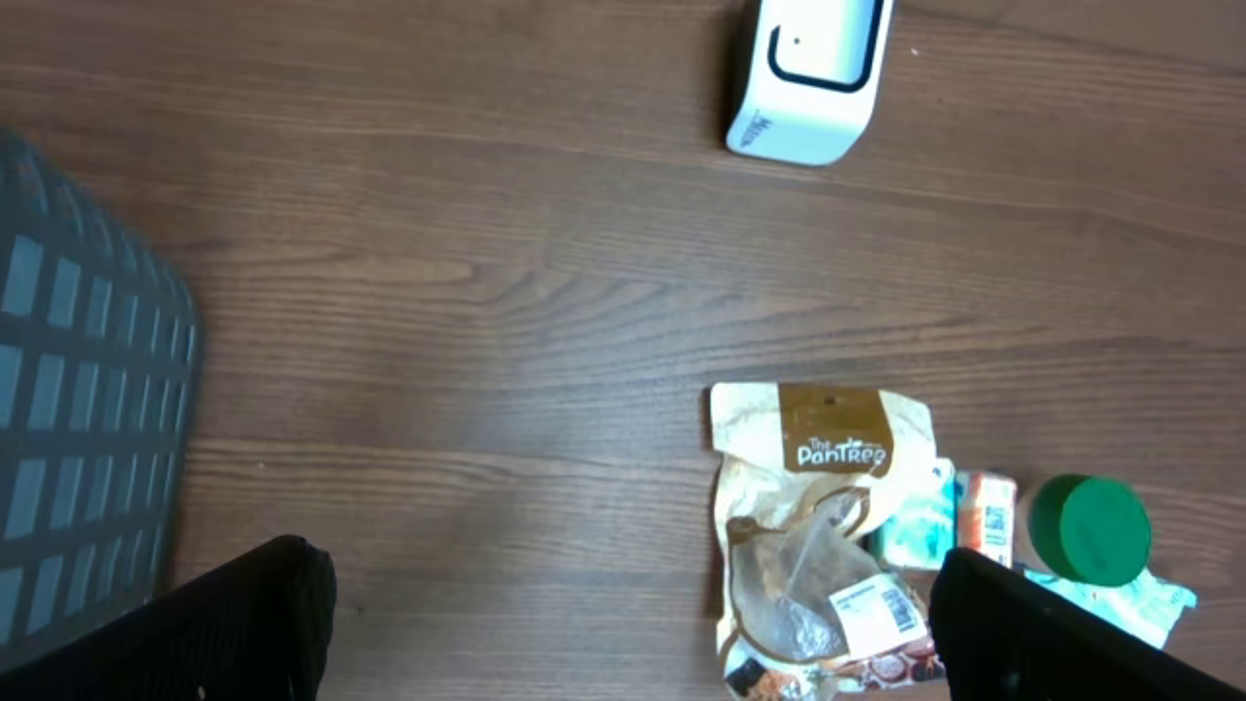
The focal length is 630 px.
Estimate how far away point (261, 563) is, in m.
0.082
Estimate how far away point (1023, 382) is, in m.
0.484
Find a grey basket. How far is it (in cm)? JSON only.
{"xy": [102, 330], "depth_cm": 25.5}
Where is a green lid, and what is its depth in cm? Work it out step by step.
Position in the image: (1087, 515)
Opposite edges: (1031, 521), (1150, 538)
Apparent span = √((1150 - 1031)² + (538 - 521)²) = 120 px
True span ≈ 7.3 cm
Distance from the camera = focal length · true span / apparent span = 630 · 7.3 / 120 = 38.3 cm
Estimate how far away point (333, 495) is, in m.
0.385
